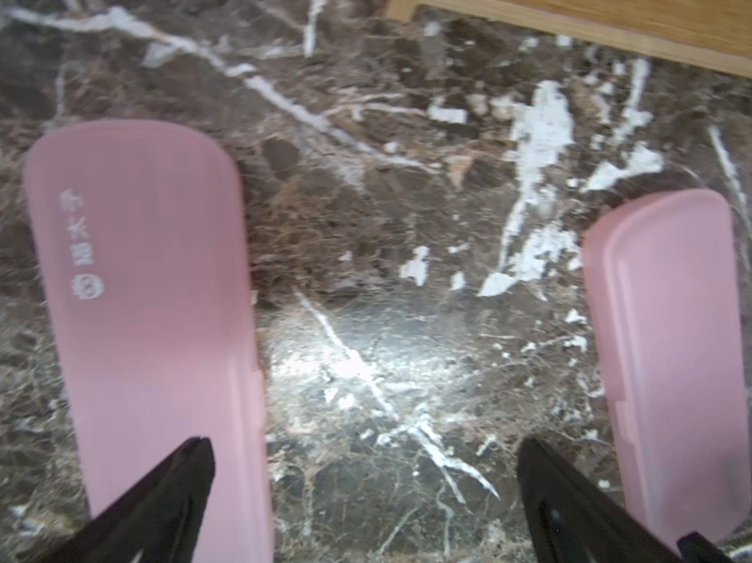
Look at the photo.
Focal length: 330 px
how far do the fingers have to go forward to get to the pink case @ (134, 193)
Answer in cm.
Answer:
5.9 centimeters.
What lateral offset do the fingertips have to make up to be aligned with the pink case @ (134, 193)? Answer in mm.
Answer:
86 millimeters to the left.
